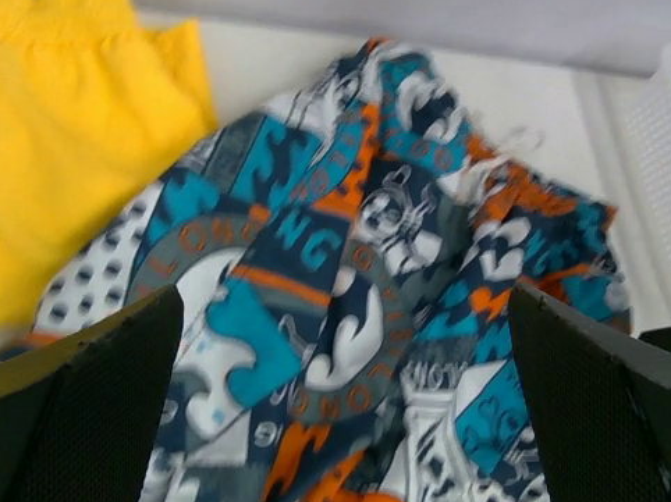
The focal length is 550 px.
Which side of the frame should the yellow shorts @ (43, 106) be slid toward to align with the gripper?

Right.

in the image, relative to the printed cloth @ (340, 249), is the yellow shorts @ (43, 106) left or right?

Left.

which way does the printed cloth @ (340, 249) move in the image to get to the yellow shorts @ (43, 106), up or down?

Up.

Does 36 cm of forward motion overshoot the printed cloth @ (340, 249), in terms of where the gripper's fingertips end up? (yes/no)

Yes.

